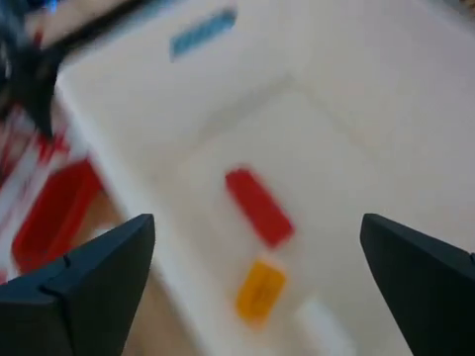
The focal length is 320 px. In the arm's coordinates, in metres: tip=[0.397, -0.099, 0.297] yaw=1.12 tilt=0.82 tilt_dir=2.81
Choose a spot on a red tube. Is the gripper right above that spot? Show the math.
Red tube: at (258, 207)
Where the gripper would land: (278, 306)
Error right in the image ≈ -0.017 m
Error up in the image ≈ 0.116 m
Image right, in the arm's axes = (cos(yaw), sin(yaw)) = (cos(1.12), sin(1.12)) = (0.436, 0.900)
Image up, in the arm's axes = (-sin(yaw), cos(yaw)) = (-0.900, 0.436)
Move = error right × image right + error up × image up = -0.017 × (0.436, 0.900) + 0.116 × (-0.900, 0.436) = (-0.112, 0.035) m
New position = tip + move = (0.397, -0.099) + (-0.112, 0.035) = (0.285, -0.064) m
Distance to move = √((-0.112)² + 0.035²) = 0.117 m
Lined up (within 0.02 m)? 0.117 ≥ 0.02, so no
